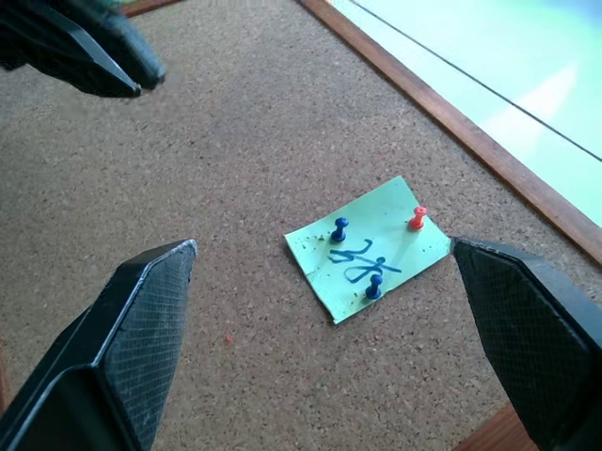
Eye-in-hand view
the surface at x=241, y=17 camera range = 0.303 m
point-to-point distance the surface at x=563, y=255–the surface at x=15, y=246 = 0.290 m
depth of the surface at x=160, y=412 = 0.073 m
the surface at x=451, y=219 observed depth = 0.199 m
